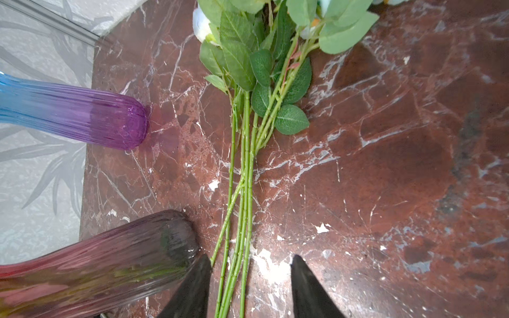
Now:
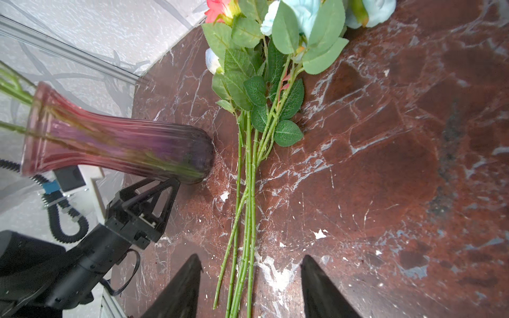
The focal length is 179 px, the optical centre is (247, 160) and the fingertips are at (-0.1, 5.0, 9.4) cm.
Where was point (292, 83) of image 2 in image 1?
[301, 62]
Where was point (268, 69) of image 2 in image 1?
[276, 43]
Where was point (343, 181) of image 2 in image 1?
[350, 175]
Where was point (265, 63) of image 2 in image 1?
[274, 35]
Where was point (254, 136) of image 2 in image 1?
[253, 120]
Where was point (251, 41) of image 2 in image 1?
[252, 4]
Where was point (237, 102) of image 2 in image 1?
[236, 80]
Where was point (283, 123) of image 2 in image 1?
[286, 108]
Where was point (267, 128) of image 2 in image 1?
[269, 113]
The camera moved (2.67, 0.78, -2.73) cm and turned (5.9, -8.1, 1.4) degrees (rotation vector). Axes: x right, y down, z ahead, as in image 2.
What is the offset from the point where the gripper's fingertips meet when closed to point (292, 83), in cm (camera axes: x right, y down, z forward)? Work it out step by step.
Same point in image 1: (301, 62)
Lens distortion: small
With the camera's turn undone = (301, 62) rotated by (-5.9, 8.1, -1.4) degrees = (324, 79)
Disparity in x = 324 − 292 = 32 px
Pixels from centre = 324 − 247 = 77 px
Depth = (focal length × move right − pixels from centre × move ahead) ÷ disparity = (179 × 2.67 − 77 × (-2.73)) ÷ 32 = (477.93 − (-210.21)) ÷ 32 = 688.14 ÷ 32 = 21.5 cm
Right of the camera ≈ 5.4 cm
Down from the camera ≈ -8.6 cm
From the fingertips = (right, down, depth) − fingertips = (5.4, -8.6, 21.5) − (-0.1, 5.0, 9.4) = (5.5, -13.6, 12.1) cm
If I closed now, would that point be between the fingertips? no
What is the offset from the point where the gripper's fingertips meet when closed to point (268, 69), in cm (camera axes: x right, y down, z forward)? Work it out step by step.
Same point in image 1: (276, 43)
Lens distortion: small
With the camera's turn undone = (276, 43) rotated by (-5.9, 8.1, -1.4) degrees = (298, 64)
Disparity in x = 298 − 268 = 30 px
Pixels from centre = 298 − 247 = 51 px
Depth = (focal length × move right − pixels from centre × move ahead) ÷ disparity = (179 × 2.67 − 51 × (-2.73)) ÷ 30 = (477.93 − (-139.23)) ÷ 30 = 617.16 ÷ 30 = 20.6 cm
Right of the camera ≈ 2.4 cm
Down from the camera ≈ -9.8 cm
From the fingertips = (right, down, depth) − fingertips = (2.4, -9.8, 20.6) − (-0.1, 5.0, 9.4) = (2.5, -14.8, 11.2) cm
If I closed now, would that point be between the fingertips? no
